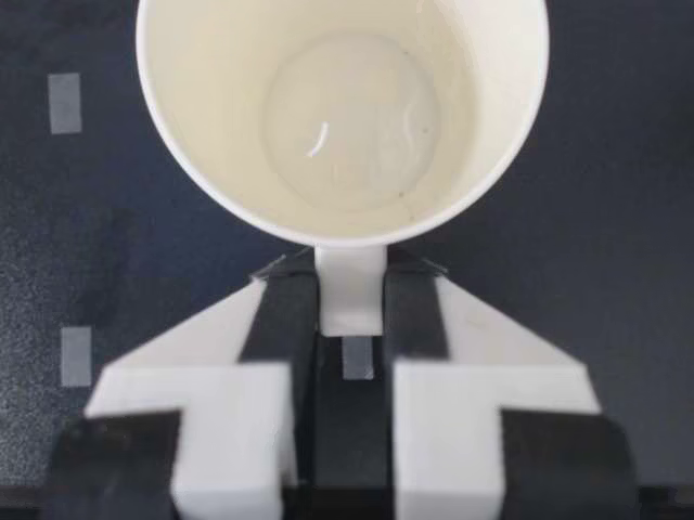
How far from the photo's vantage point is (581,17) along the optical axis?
0.217 meters

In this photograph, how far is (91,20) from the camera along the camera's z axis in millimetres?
218

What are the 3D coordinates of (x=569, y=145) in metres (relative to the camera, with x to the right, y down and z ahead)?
(0.071, -0.039, 0.217)

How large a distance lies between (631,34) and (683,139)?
0.121 feet

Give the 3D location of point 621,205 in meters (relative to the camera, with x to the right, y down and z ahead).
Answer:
(0.087, -0.020, 0.216)

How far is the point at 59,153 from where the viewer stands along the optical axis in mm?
218

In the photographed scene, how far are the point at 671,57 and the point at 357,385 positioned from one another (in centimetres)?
14.2

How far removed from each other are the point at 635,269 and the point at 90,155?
17.5 centimetres

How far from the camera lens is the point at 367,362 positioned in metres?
0.217

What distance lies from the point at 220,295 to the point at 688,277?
0.147m

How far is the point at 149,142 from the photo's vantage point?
218 millimetres

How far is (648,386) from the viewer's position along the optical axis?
21.7 cm

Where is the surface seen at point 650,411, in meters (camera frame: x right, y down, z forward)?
(0.096, 0.044, 0.217)

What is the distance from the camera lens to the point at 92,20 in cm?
21.8

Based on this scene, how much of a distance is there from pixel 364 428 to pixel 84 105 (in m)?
0.135

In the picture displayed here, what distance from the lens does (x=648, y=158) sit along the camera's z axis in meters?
0.216

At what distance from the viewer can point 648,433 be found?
217mm

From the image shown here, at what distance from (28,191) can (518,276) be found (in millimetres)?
157
